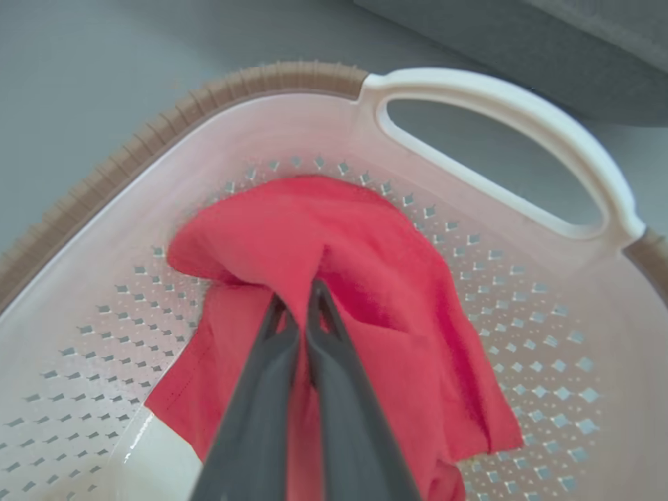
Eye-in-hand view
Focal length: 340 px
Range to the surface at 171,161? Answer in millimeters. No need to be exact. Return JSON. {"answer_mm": 136}
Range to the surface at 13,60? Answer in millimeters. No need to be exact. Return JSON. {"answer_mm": 361}
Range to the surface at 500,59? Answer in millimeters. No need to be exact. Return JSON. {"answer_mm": 270}
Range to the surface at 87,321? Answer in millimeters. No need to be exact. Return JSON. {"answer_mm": 152}
